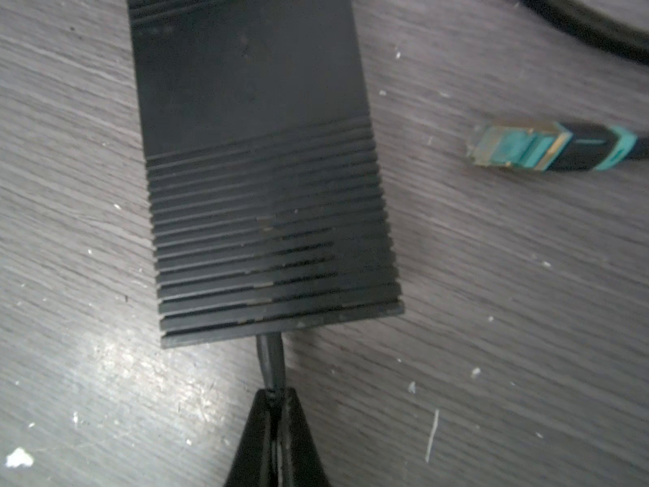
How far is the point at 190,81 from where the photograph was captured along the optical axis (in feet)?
0.267

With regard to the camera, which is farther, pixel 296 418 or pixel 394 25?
pixel 394 25

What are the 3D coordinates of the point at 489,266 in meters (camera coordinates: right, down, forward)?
(0.056, 0.008, 0.104)

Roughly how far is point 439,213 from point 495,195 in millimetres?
20

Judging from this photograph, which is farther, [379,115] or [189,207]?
[379,115]

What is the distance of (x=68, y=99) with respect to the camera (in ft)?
0.318

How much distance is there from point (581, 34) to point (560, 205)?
0.055 m

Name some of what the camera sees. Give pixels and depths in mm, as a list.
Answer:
- switch [254,126]: 82 mm

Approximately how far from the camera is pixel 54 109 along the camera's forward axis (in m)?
0.096

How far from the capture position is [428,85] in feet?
0.349

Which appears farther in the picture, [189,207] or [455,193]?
[455,193]

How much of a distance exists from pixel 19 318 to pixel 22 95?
86mm

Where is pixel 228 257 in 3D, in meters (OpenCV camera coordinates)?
(-0.028, 0.004, 0.076)

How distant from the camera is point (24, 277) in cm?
9.2

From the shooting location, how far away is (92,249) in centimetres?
9.4

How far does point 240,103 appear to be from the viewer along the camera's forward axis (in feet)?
0.270

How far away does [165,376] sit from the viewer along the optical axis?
0.306 ft

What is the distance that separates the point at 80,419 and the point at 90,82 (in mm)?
125
